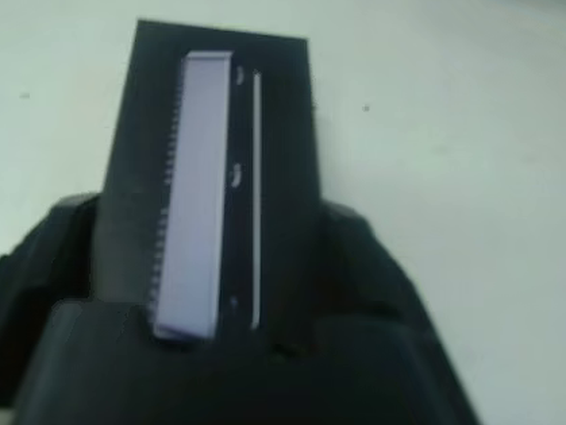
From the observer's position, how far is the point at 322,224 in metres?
0.10

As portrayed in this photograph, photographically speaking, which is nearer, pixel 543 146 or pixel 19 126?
pixel 19 126

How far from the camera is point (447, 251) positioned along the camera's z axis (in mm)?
138

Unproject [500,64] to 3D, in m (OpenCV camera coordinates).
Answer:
(0.088, -0.061, 0.191)

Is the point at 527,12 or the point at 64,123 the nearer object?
the point at 64,123

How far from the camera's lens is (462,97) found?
17.5 centimetres

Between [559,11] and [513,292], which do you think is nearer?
[513,292]

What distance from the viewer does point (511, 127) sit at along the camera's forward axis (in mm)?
175

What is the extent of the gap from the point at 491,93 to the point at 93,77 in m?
0.15

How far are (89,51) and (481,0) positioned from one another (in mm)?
178

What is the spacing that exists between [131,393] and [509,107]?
0.18 m

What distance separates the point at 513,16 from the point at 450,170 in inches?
4.08

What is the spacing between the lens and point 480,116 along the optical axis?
0.17 meters

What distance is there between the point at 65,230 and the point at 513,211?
0.15 metres

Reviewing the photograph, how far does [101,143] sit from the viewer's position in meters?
0.12

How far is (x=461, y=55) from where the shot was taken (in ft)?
0.61

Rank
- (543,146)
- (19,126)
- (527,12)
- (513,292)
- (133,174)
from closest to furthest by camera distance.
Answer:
(133,174) → (19,126) → (513,292) → (543,146) → (527,12)

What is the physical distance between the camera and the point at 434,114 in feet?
0.55

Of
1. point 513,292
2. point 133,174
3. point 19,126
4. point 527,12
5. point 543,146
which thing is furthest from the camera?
point 527,12

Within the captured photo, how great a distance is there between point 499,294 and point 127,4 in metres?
0.17

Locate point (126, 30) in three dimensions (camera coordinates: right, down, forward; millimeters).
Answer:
(-59, -69, 146)

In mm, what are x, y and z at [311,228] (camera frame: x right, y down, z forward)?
(6, 4, 97)

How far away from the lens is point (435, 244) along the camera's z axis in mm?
138
